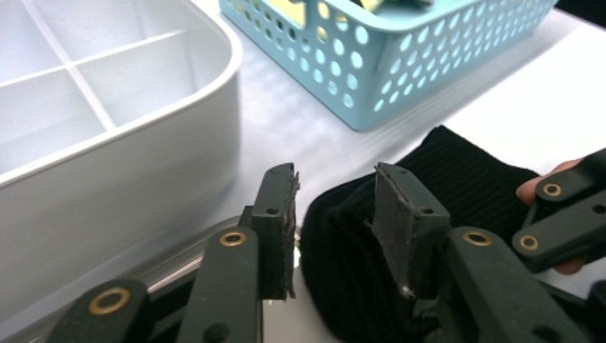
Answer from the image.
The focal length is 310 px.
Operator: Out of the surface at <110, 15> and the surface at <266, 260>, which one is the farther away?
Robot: The surface at <110, 15>
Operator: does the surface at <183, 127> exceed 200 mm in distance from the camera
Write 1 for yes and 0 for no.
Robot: 0
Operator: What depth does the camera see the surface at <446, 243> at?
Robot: ~72 mm
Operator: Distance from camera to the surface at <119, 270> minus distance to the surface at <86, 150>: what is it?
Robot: ~52 mm
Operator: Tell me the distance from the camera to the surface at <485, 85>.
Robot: ~262 mm
